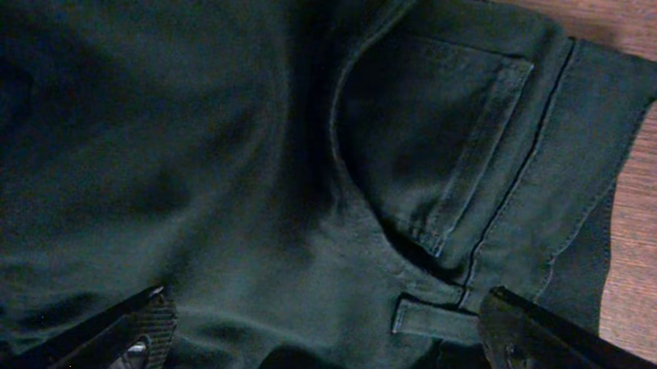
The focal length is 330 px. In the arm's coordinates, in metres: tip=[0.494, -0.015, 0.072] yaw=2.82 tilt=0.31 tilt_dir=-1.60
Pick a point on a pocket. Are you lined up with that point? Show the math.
Pocket: pixel (431, 154)
Spot straight below the gripper: (335, 253)
Offset right in the picture ≈ 0.036 m
Offset up in the picture ≈ 0.041 m
Picture right, in the arm's axes = (cos(yaw), sin(yaw)) = (cos(2.82), sin(2.82)) = (-0.949, 0.316)
Picture up, in the arm's axes = (-sin(yaw), cos(yaw)) = (-0.316, -0.949)
Move = offset right × picture right + offset up × picture up = 0.036 × (-0.949, 0.316) + 0.041 × (-0.316, -0.949) = (-0.047, -0.028) m
Target = tip + move = (0.494, -0.015) + (-0.047, -0.028) = (0.447, -0.043) m
Distance to move = √((-0.047)² + (-0.028)²) = 0.055 m
Lined up (within 0.02 m)? 0.055 ≥ 0.02, so no
